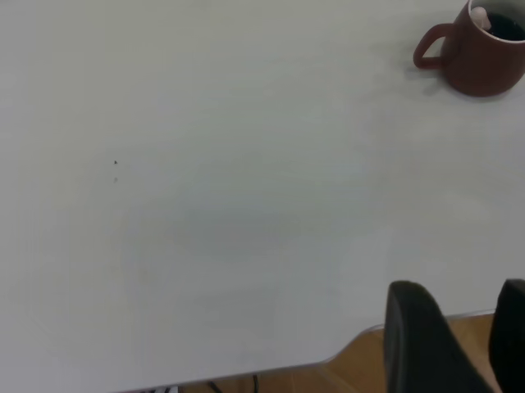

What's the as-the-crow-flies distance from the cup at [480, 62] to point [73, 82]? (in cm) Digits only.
45.0
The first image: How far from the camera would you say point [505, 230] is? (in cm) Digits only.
50.4
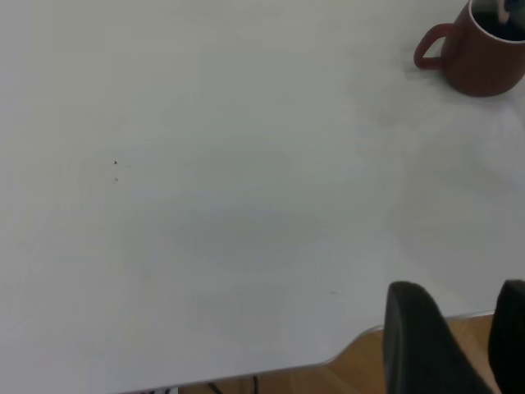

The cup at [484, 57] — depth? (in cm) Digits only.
52.0
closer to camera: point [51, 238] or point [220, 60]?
point [51, 238]
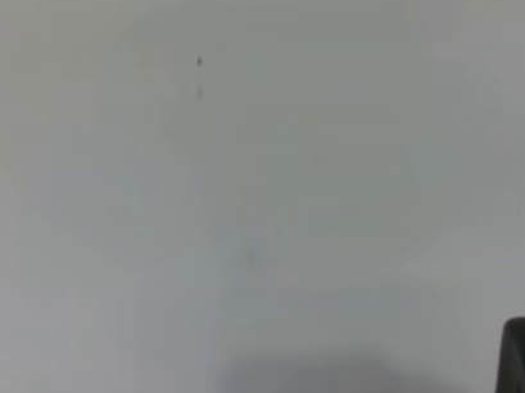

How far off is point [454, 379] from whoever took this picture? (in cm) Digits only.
46.5
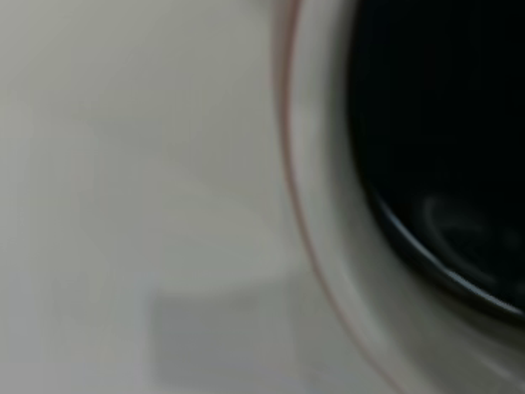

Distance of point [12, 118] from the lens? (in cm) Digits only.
18.9
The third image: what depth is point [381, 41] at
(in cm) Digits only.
51.7
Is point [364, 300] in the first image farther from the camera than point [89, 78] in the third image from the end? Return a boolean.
false
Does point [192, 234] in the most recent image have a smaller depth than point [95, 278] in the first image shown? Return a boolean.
true
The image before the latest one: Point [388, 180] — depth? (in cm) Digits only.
49.6
